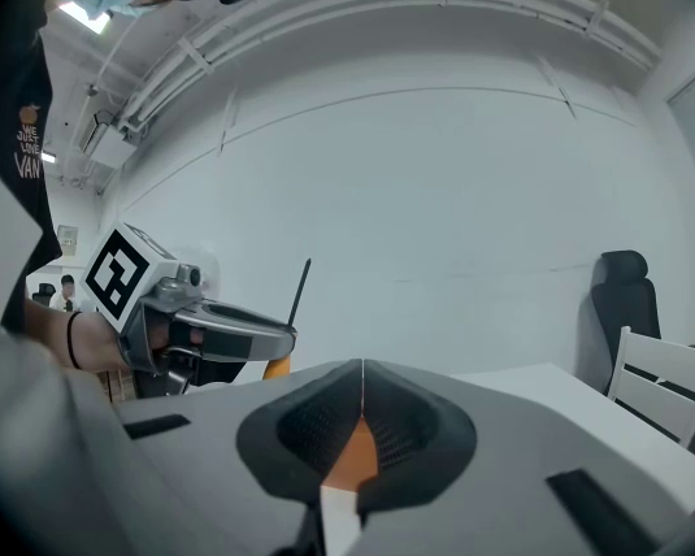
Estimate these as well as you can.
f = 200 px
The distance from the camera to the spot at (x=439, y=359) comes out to 78.7 cm.
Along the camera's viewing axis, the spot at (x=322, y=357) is 94.7 cm out.
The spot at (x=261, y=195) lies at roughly 106.1 cm from the camera.
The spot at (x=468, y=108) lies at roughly 71.3 cm from the camera.
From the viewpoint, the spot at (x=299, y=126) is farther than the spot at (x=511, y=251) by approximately 30.8 cm.
